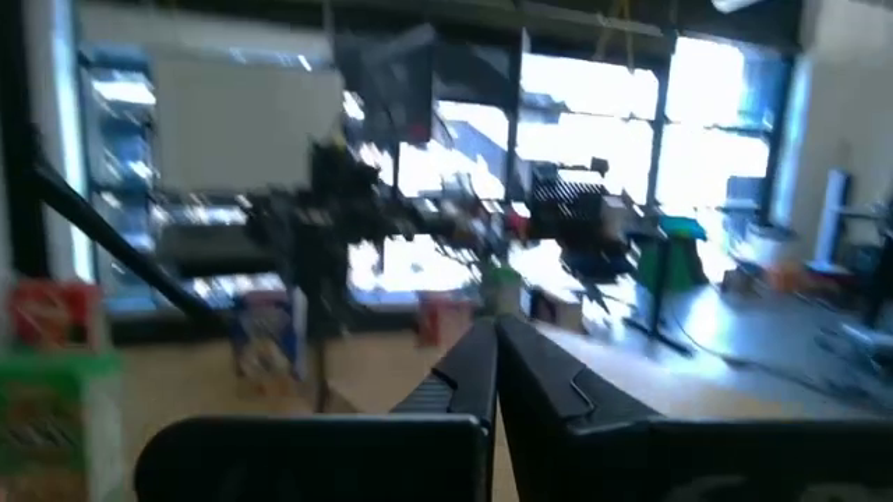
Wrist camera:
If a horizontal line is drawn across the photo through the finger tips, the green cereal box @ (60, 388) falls below it.
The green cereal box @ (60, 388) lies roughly 15 inches from the fingertips.
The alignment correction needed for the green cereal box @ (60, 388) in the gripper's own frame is 12 inches to the left and 6 inches down.
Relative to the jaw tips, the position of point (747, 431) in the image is lower.
